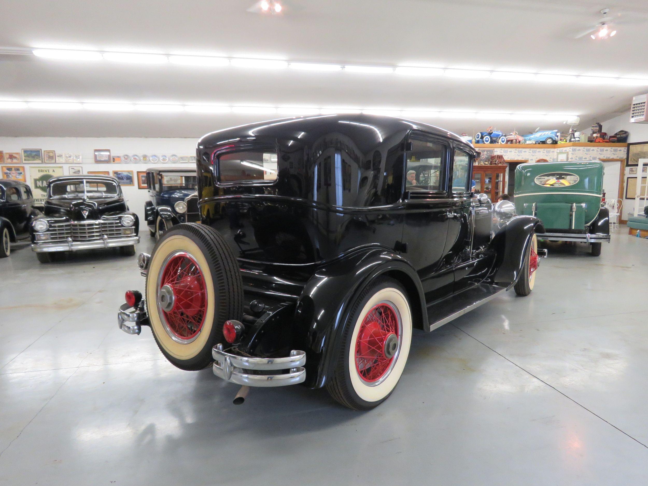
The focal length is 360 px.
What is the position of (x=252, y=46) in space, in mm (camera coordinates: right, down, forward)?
(-1449, -3998, 7355)

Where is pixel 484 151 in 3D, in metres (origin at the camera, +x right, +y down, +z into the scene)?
(5.41, -3.09, 12.24)

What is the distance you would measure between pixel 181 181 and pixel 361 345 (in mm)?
8366

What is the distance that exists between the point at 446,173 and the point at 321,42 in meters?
5.77

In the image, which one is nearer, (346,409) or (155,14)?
(346,409)

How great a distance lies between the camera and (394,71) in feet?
28.9

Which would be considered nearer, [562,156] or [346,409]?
[346,409]

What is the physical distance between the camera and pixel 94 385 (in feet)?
8.02

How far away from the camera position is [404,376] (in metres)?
2.54

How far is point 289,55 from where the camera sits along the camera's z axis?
7.84 meters

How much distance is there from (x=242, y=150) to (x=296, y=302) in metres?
1.15

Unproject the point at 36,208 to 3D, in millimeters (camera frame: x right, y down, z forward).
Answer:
(-7074, -860, 8906)

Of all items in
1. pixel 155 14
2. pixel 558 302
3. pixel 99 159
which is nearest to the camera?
pixel 558 302

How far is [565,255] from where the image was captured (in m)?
6.98

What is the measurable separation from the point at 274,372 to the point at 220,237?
80cm

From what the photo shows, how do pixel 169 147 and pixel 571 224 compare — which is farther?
pixel 169 147

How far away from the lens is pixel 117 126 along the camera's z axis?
11336 millimetres

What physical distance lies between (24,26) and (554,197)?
32.8ft

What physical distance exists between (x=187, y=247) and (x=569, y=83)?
40.5 ft

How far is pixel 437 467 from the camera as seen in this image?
1.70 m

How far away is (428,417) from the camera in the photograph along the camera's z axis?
6.79 feet

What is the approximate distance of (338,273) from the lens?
204 cm

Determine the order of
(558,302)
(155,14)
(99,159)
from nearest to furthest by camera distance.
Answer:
(558,302)
(155,14)
(99,159)
